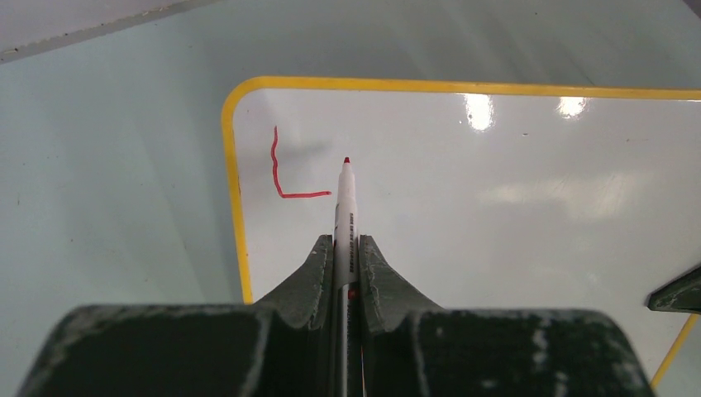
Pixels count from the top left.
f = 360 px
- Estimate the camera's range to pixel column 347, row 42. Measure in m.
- 0.469 metres
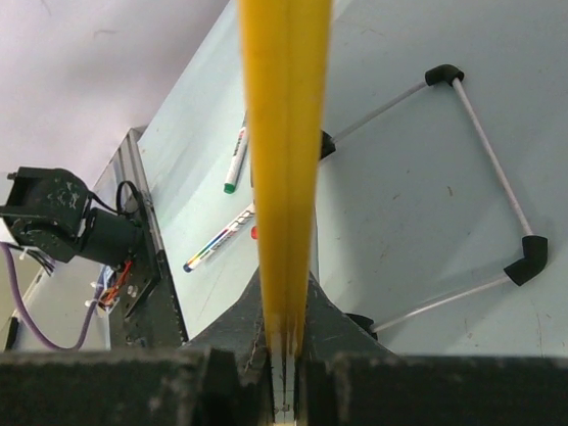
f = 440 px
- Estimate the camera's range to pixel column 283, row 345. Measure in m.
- 0.082 metres
